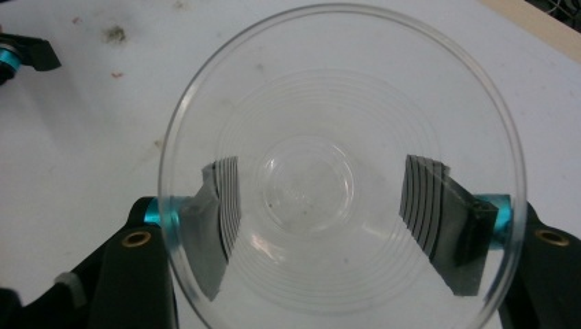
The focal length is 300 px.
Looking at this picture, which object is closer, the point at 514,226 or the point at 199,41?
the point at 514,226

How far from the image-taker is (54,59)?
201 mm

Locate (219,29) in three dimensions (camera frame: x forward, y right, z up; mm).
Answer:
(310, -73, 142)

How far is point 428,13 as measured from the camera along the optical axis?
1.035 ft

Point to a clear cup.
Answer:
[340,170]

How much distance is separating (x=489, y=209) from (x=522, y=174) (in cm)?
22.0

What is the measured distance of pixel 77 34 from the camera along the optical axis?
0.309 meters

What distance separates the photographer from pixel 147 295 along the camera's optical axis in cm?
5.3

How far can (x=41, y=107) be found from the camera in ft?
0.886

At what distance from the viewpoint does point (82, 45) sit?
30.3cm

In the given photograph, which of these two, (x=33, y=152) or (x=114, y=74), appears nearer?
(x=33, y=152)

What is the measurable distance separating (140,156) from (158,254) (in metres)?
0.211

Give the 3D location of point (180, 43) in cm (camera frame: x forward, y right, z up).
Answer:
(30.2, -11.2, 12.5)

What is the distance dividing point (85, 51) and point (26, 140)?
106 mm

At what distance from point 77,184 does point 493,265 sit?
27.7cm

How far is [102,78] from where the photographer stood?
28.4cm

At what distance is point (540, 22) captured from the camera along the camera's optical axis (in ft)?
1.105

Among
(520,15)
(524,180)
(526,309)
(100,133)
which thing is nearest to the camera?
(526,309)
